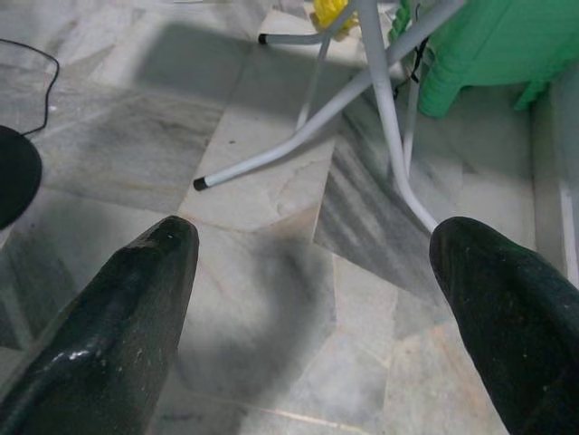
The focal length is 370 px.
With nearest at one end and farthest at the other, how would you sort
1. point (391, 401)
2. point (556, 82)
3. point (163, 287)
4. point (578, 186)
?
point (163, 287) < point (391, 401) < point (578, 186) < point (556, 82)

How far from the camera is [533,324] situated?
0.062 metres

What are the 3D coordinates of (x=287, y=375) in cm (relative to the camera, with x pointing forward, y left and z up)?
(66.3, -0.1, -29.3)

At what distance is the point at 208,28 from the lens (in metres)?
1.035

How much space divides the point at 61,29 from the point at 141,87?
0.989 ft

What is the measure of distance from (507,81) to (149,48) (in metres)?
0.909

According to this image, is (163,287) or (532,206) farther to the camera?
(532,206)

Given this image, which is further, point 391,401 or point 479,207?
point 479,207

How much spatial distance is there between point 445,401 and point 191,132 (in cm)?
76.8

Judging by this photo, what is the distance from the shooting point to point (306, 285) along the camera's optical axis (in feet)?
2.420

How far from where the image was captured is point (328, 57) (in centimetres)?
101.5

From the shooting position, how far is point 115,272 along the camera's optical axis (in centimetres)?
6.8

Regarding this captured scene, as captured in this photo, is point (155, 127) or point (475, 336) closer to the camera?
point (475, 336)

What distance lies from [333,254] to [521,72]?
627mm

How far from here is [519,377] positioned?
6.7 cm

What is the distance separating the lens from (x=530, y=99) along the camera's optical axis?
3.120ft

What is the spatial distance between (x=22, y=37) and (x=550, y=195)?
53.07 inches

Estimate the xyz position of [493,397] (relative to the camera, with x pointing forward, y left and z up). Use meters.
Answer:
(0.075, -0.042, -0.038)

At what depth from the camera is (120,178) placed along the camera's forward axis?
32.41 inches

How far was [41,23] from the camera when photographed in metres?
1.001

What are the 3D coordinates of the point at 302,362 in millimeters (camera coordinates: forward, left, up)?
(674, -29, -275)

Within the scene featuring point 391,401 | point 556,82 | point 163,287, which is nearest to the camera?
point 163,287

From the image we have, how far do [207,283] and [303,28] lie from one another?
776mm
